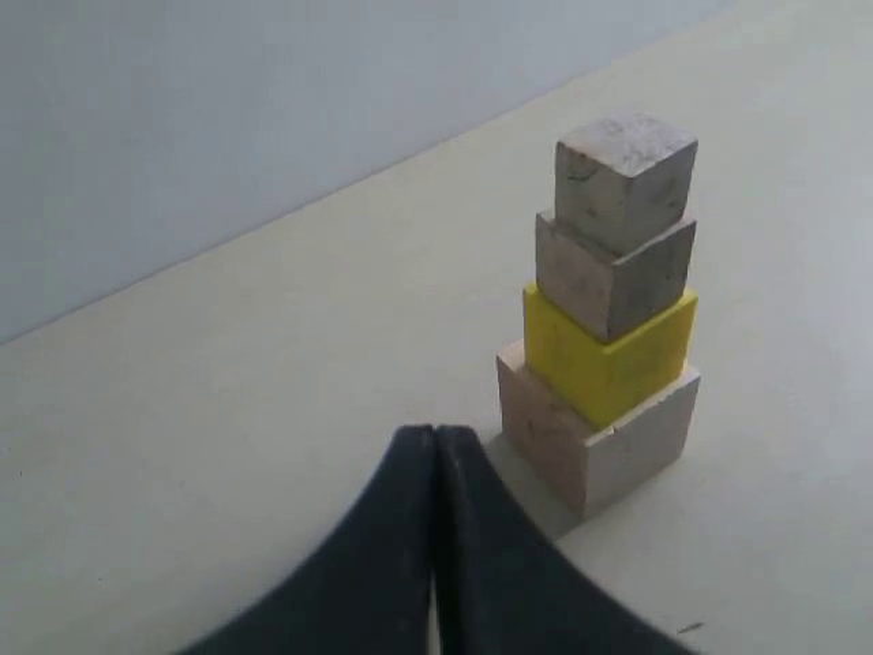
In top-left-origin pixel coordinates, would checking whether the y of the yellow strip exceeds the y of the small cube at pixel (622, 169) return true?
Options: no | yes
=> yes
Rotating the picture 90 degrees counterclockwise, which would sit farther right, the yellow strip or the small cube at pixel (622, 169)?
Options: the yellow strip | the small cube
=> the yellow strip
